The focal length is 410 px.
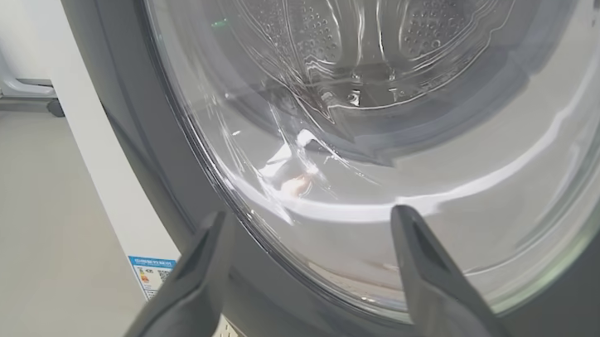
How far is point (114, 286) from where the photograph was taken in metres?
0.65

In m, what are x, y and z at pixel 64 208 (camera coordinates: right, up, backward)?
(-0.466, -0.079, -0.798)

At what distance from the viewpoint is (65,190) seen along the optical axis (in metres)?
0.84

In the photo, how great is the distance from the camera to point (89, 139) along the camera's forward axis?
42.2 cm

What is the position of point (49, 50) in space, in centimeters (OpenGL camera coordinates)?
(-22.8, 10.8, -36.7)

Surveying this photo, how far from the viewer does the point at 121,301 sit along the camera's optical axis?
629mm

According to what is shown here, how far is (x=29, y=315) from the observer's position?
1.995 ft

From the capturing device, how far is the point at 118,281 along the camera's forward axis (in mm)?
659

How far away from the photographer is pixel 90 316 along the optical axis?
60.8 cm

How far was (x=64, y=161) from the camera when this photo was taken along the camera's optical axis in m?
0.91

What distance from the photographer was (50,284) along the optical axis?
65.5 cm

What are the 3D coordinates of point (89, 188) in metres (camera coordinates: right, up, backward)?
(-0.437, -0.042, -0.843)
